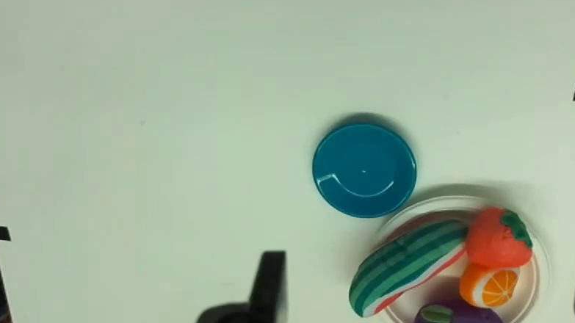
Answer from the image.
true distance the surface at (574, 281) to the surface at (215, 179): 38 centimetres
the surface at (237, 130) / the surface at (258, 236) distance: 12 centimetres
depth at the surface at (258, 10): 50 centimetres
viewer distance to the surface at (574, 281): 51 centimetres
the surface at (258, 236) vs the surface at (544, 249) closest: the surface at (544, 249)
